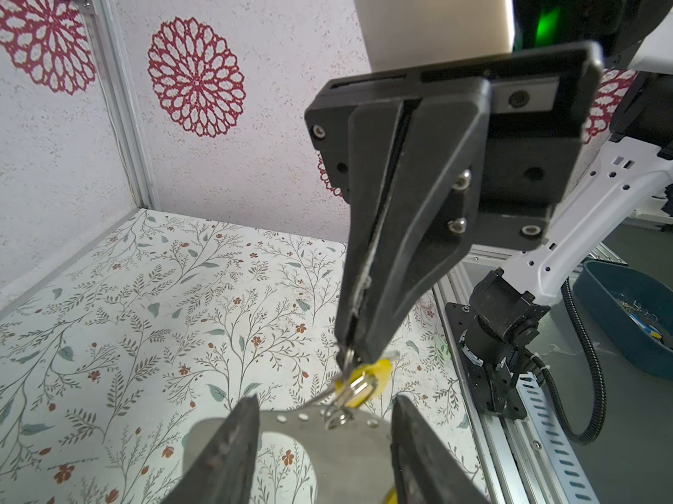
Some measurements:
Distance of the surface at 619,464 relative to the surface at 69,193? Reply in plain English. Answer: Straight-line distance, the surface at 69,193 to the surface at 619,464: 99.0 cm.
What distance is there between the surface at 188,387 and the surface at 622,317? Use a full sentence. Answer: In the real scene, the surface at 188,387 and the surface at 622,317 are separated by 73.9 cm, point to point.
From the camera, how far is the surface at 69,193? Use a full sentence. Answer: In this image, the depth of the surface at 69,193 is roughly 53.6 cm.
